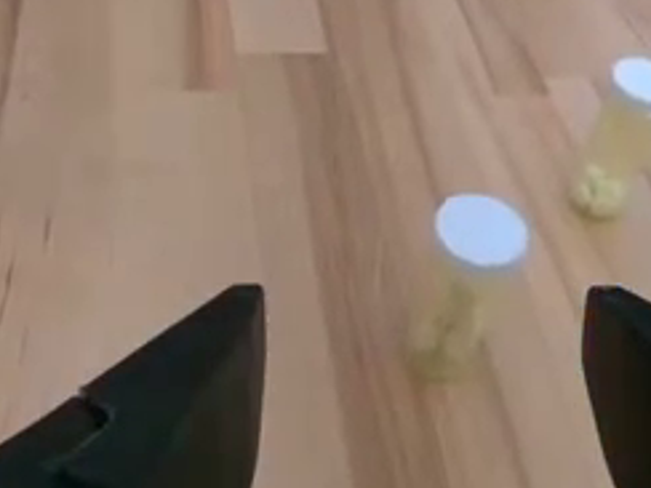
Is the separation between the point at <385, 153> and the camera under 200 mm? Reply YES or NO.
NO
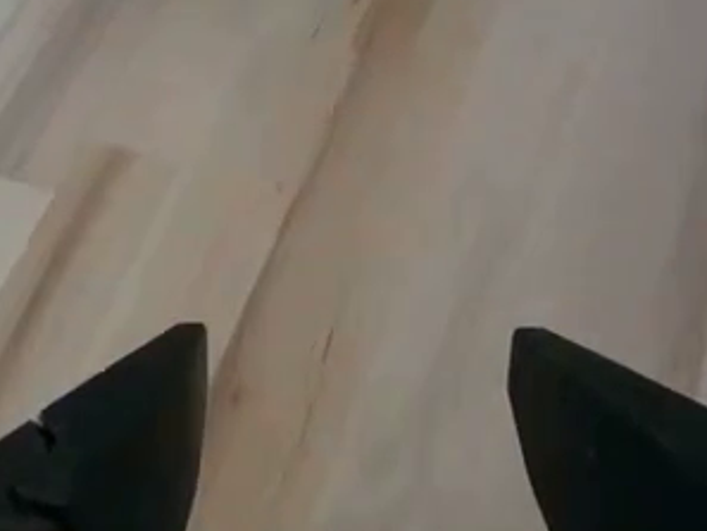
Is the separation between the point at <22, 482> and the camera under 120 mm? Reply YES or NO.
YES
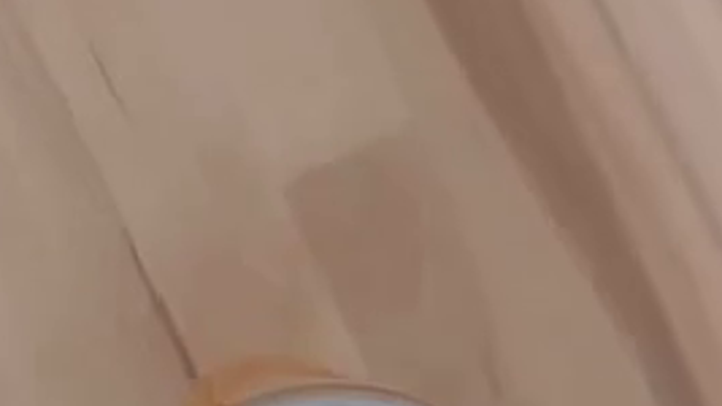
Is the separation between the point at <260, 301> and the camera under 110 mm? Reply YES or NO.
NO
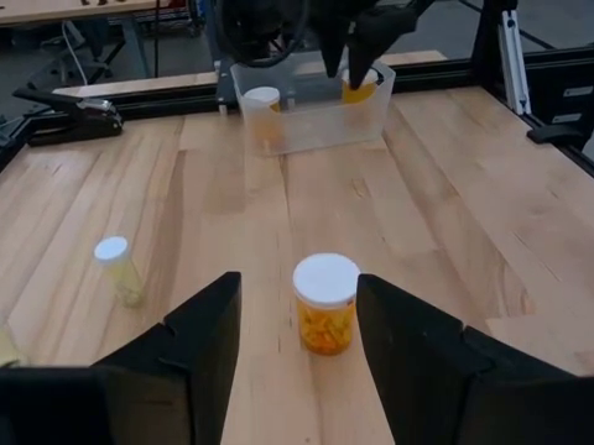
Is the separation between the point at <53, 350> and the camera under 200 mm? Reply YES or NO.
NO
